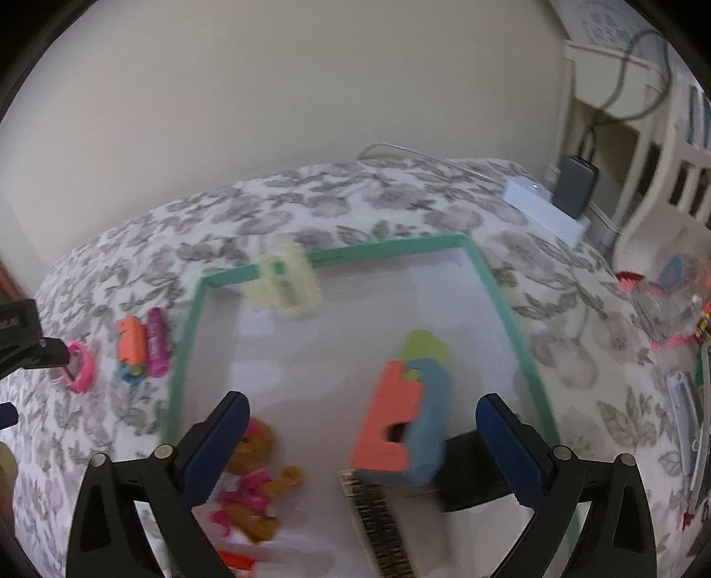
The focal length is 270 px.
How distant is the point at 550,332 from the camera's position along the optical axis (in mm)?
181

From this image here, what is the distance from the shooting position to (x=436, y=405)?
12.3 centimetres

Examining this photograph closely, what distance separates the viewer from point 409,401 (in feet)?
0.42

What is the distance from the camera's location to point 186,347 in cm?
17.4

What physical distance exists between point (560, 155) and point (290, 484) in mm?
625

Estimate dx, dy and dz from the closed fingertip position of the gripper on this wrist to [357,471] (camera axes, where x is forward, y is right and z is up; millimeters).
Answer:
(-17, -2, -37)

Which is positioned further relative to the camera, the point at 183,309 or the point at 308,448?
the point at 183,309

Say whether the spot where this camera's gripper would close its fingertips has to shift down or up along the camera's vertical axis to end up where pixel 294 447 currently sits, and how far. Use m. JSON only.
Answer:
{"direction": "down", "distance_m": 0.045}

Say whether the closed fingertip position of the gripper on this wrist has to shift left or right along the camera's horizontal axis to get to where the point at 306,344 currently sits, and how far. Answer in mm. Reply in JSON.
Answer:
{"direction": "left", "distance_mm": 40}

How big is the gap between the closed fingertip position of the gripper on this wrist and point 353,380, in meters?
0.04

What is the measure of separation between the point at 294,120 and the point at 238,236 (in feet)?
0.76

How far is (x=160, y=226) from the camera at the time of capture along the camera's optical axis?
13.73 inches

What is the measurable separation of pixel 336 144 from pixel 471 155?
0.776ft

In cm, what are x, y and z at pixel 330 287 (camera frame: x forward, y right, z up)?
(22.2, -2.4, 2.1)

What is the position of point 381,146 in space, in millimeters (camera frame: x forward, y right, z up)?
(389, 34, 275)

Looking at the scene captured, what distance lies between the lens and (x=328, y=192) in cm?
32.6

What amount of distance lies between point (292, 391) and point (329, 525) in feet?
0.30

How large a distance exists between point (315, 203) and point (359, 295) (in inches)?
6.38

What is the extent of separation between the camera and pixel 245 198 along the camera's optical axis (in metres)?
0.35

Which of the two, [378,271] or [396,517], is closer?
[396,517]

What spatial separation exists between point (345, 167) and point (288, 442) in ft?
1.21

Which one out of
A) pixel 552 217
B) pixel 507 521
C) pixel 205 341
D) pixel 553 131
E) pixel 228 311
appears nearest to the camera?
pixel 507 521

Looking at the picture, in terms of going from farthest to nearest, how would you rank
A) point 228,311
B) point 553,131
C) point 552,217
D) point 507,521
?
point 553,131 > point 552,217 > point 228,311 > point 507,521

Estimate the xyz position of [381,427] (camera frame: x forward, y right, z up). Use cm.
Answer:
(12.3, 1.0, -5.4)

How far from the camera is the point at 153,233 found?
0.34 metres

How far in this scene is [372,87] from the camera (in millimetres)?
313

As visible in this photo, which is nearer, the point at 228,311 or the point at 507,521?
the point at 507,521
